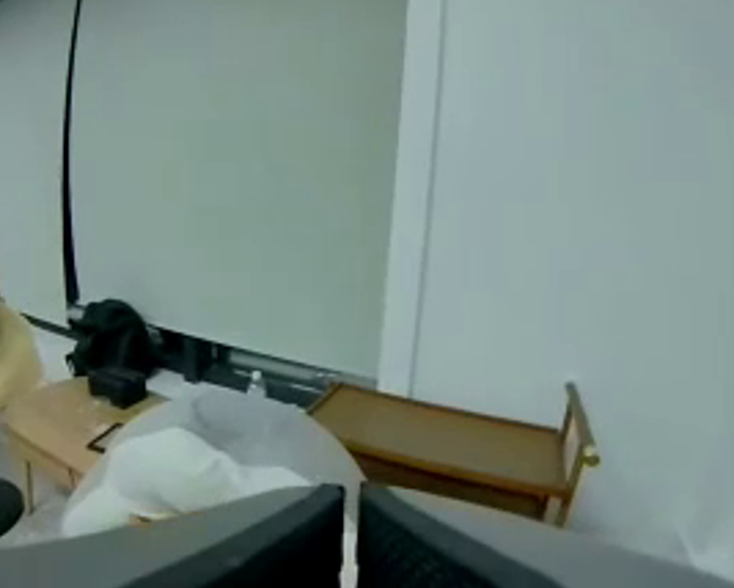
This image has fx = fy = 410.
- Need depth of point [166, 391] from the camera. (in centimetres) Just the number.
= 171.5
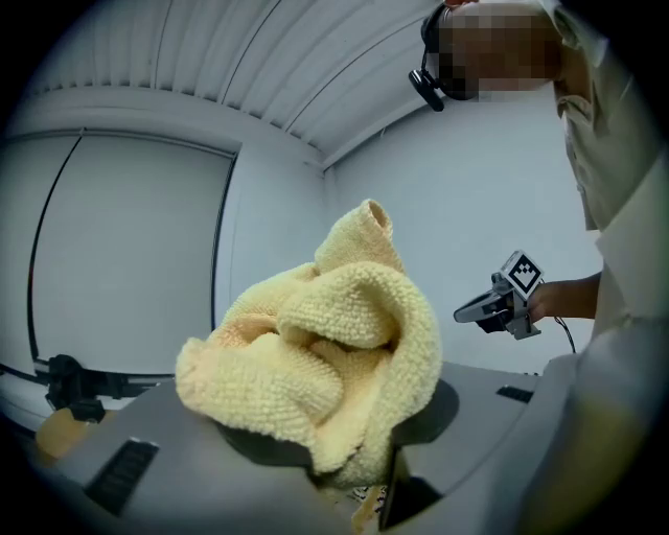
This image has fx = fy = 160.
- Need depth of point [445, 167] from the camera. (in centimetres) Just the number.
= 94.0
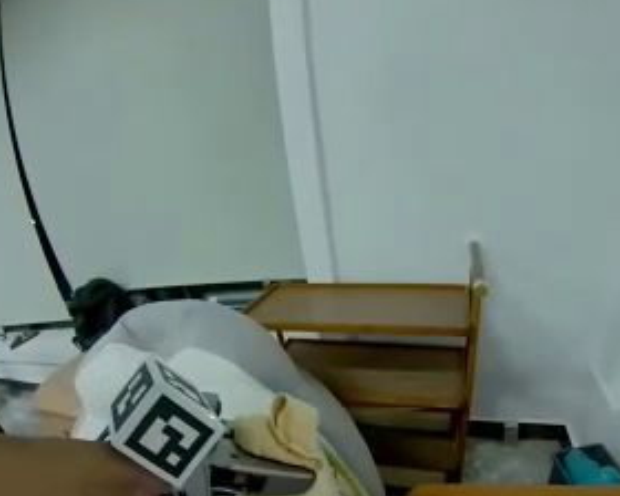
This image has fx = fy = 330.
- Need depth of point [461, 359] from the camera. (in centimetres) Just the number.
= 93.5
